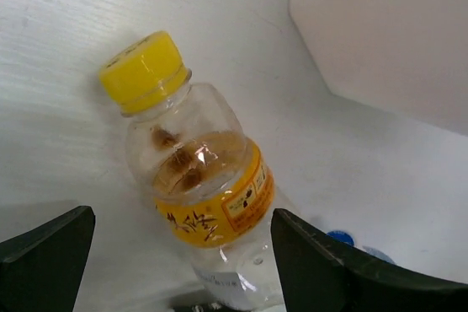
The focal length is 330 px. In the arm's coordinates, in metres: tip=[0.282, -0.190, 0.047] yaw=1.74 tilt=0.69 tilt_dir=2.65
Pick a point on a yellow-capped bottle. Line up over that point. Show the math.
Yellow-capped bottle: pixel (199, 183)
Where the gripper would land: (180, 215)
Gap right in the picture ~ 0.006 m
Gap up in the picture ~ 0.017 m
Picture right, in the arm's axes = (cos(yaw), sin(yaw)) = (cos(1.74), sin(1.74)) = (-0.168, 0.986)
Picture up, in the arm's axes = (-sin(yaw), cos(yaw)) = (-0.986, -0.168)
Move = gap right * picture right + gap up * picture up = 0.006 * (-0.168, 0.986) + 0.017 * (-0.986, -0.168) = (-0.018, 0.003) m
Target = tip + move = (0.282, -0.190) + (-0.018, 0.003) = (0.264, -0.187) m
Length of the move = sqrt((-0.018)**2 + 0.003**2) = 0.018 m
Lined up before the move (within 0.02 m)? 0.018 < 0.02, so yes
